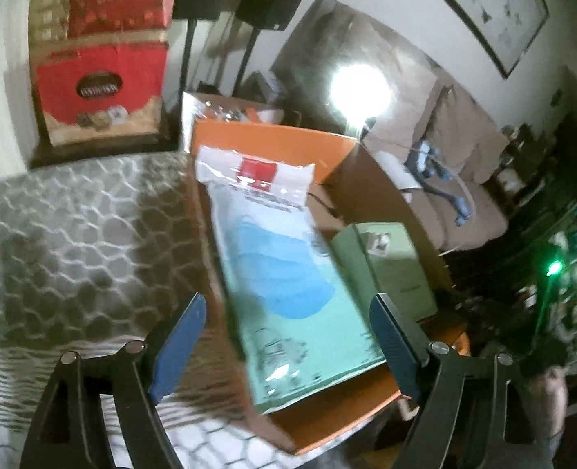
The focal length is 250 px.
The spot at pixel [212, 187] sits 23 centimeters from the camera.
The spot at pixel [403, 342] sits 8 centimeters from the camera.
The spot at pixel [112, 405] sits 14 centimeters from the camera.
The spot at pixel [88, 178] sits 24 centimeters from the camera.
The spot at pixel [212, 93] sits 81 centimeters from the camera.
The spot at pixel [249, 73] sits 95 centimeters from the camera.
